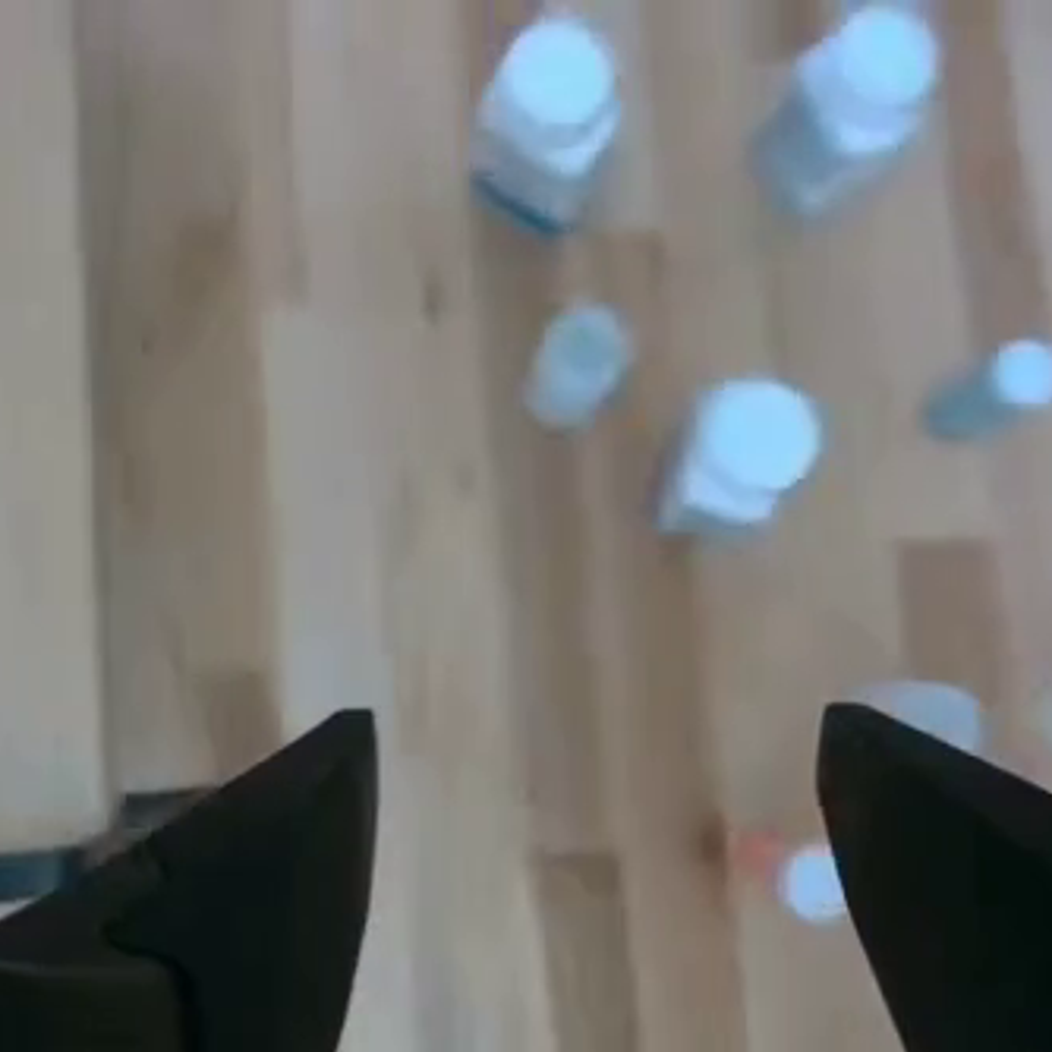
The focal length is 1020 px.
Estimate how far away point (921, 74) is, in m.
0.377
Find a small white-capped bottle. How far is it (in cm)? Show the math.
Pixel: (842, 127)
Edge pixels: (802, 62), (893, 153)
Size in the image = sqrt((893 - 802)^2 + (153 - 62)^2) = 129 px
True size: about 5.0 cm
Depth = focal length * true size / size in the image = 1020 * 5.0 / 129 = 39.5 cm
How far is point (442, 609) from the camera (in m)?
0.419
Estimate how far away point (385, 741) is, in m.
0.410
